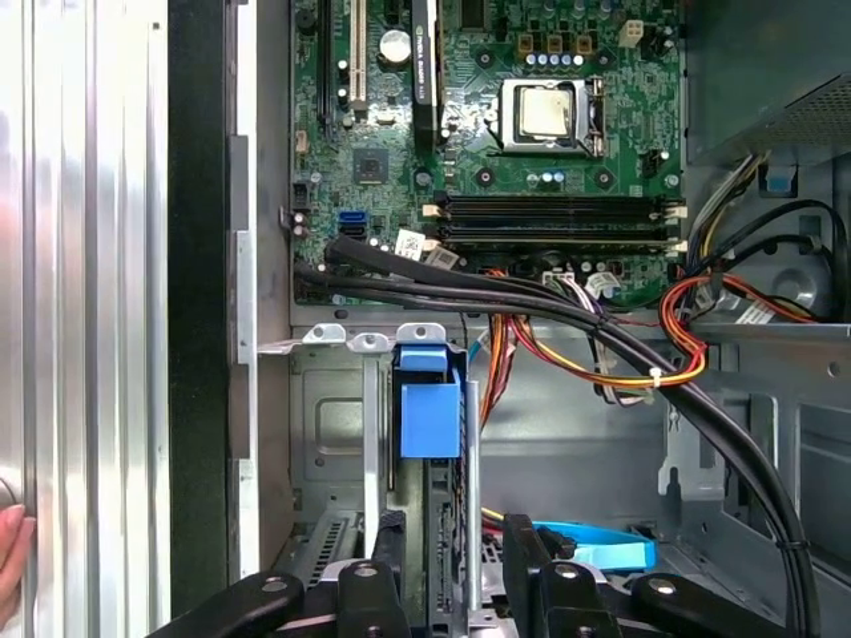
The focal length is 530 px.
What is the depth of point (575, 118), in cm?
32.4
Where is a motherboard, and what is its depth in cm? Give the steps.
Pixel: (476, 136)
Opposite edges: (293, 152), (680, 152)
Size in pixels = 680 - 293 = 387 px
Real size: about 24.5 cm
Depth = focal length * real size / size in pixels = 530 * 24.5 / 387 = 33.6 cm
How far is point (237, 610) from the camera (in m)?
0.092
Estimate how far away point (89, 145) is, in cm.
34.0
